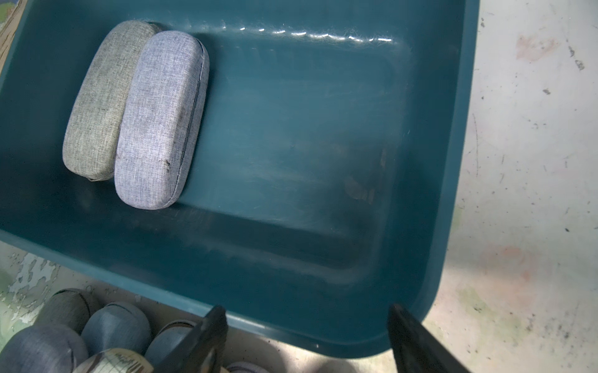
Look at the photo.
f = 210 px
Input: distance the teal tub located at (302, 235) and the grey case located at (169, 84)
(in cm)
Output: 17.2cm
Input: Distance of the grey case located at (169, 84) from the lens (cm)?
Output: 18.6cm
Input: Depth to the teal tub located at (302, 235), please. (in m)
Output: 0.188m
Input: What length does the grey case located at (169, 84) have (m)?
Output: 0.156m
